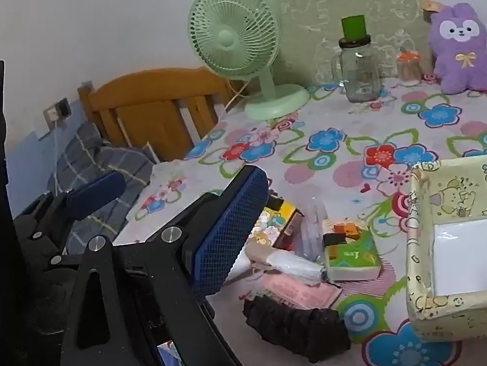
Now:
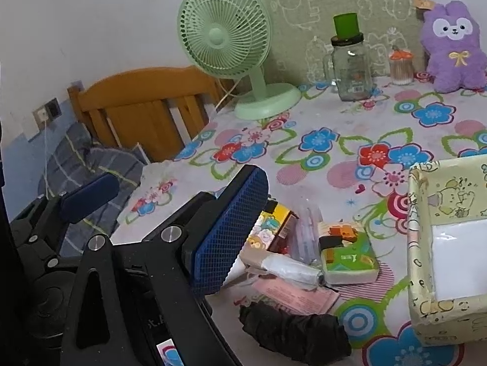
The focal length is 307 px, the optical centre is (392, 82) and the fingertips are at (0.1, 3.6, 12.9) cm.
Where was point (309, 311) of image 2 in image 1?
[312, 306]
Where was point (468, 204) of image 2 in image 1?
[469, 204]
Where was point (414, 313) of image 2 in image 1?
[410, 308]
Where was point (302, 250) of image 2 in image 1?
[306, 247]
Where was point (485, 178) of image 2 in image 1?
[486, 178]
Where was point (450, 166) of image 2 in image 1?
[451, 166]
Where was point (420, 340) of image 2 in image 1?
[418, 336]
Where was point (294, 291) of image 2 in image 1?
[298, 286]
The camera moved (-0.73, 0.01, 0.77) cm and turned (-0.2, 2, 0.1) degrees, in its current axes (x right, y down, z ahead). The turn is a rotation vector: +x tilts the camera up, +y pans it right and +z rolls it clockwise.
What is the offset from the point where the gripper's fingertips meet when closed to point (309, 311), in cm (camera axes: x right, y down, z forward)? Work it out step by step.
Same point in image 1: (312, 306)
Lens distortion: too large to triangulate
Depth ≈ 22.5 cm
Right of the camera ≈ -7.9 cm
Down from the camera ≈ 22.0 cm
Offset = (right, down, depth) - fingertips = (-7.9, 22.0, 22.5) - (0.1, 3.6, 12.9) = (-8.0, 18.4, 9.6) cm
Between the fingers? no
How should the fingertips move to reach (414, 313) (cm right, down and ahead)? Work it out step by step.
Same point in image 1: (410, 308)
Lens distortion: large, but it has little effect on this depth
Without the rotation = (410, 308) rotated by (0.2, -2, -0.1) degrees = (400, 306)
Parallax in x = 400 - 414 = -14 px
Pixels from centre = 400 - 392 = 8 px
Depth = (focal length * move right - pixels from centre * move ahead) / parallax = (307 * (-0.73) - 8 * 0.77) / (-14) = (-224.11 - 6.16) / (-14) = -230.27 / (-14) = 16.4 cm
Right of the camera ≈ 1.5 cm
Down from the camera ≈ 15.6 cm
Offset = (right, down, depth) - fingertips = (1.5, 15.6, 16.4) - (0.1, 3.6, 12.9) = (1.4, 12.0, 3.5) cm
Between the fingers? no
